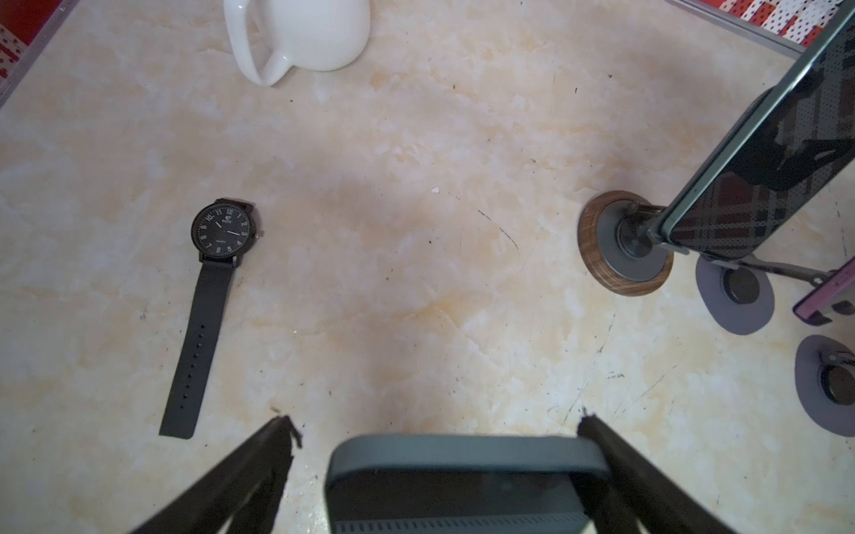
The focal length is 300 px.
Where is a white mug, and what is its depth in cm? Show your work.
Position in the image: (313, 32)
Edge pixels: (230, 43), (365, 43)
Apparent size = 365 - 230 = 135 px
Actual size: about 10.5 cm
Depth = focal length * actual size / apparent size = 300 * 10.5 / 135 = 23.3 cm
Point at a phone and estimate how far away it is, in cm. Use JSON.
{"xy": [743, 201], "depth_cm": 18.7}
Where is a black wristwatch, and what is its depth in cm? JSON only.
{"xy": [224, 225], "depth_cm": 21.9}
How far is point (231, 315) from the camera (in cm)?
21.7
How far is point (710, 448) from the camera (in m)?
0.253
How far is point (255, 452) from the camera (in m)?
0.078
